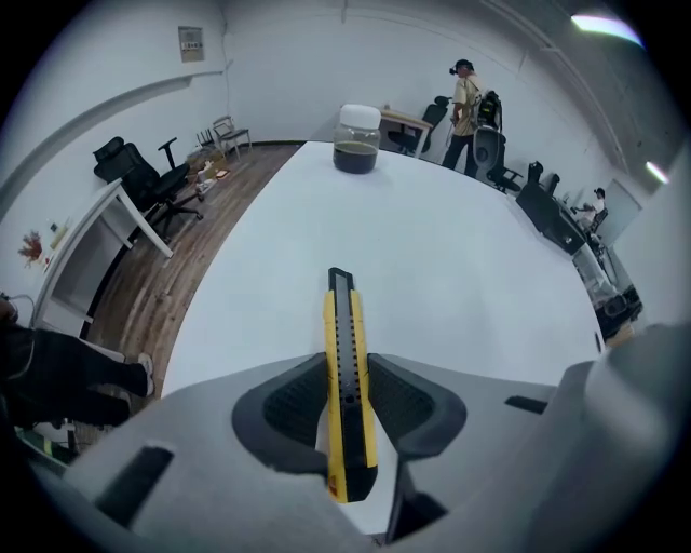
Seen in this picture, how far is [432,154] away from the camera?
84.06 inches

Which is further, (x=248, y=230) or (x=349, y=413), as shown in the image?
(x=248, y=230)

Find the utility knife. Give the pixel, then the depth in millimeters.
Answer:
(340,314), 112 millimeters

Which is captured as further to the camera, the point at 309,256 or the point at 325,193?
the point at 325,193

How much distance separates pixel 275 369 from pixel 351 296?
75mm

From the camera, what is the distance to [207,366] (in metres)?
0.088

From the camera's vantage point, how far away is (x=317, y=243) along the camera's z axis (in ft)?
0.515

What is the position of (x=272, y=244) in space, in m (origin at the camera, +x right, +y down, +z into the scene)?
(-0.072, -0.031, 0.151)

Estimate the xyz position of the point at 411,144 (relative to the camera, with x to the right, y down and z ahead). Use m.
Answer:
(0.887, -1.783, 1.752)

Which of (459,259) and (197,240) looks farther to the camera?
(197,240)

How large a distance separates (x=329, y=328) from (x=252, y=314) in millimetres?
62

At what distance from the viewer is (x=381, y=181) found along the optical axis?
242mm

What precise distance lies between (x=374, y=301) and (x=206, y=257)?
1346 millimetres

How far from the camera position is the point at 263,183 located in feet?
4.972

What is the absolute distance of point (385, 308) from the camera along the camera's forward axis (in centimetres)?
12.9

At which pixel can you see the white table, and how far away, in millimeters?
[463,282], 154 millimeters

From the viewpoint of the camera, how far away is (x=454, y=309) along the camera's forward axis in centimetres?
13.5

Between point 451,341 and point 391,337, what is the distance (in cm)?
5.6

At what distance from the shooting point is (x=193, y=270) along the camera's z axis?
2.975ft
